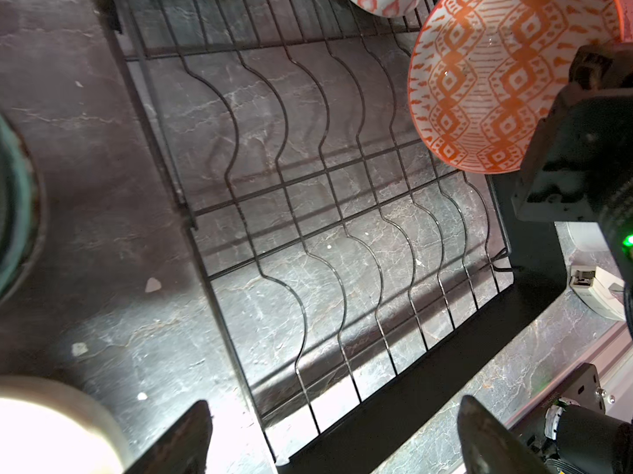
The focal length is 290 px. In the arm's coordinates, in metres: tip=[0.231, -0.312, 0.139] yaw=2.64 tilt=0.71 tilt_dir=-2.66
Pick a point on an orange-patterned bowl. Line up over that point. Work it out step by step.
Orange-patterned bowl: at (499, 41)
Going straight down, the gripper lands at: (253, 342)
Offset right in the image ≈ 0.149 m
Offset up in the image ≈ 0.197 m
Image right, in the arm's axes = (cos(yaw), sin(yaw)) = (cos(2.64), sin(2.64)) = (-0.877, 0.481)
Image up, in the arm's axes = (-sin(yaw), cos(yaw)) = (-0.481, -0.877)
Move = offset right × image right + offset up × image up = 0.149 × (-0.877, 0.481) + 0.197 × (-0.481, -0.877) = (-0.225, -0.101) m
New position = tip + move = (0.231, -0.312) + (-0.225, -0.101) = (0.006, -0.413) m
Length of the move = √((-0.225)² + (-0.101)²) = 0.247 m
Already lined up (within 0.02 m)? 0.247 ≥ 0.02, so no
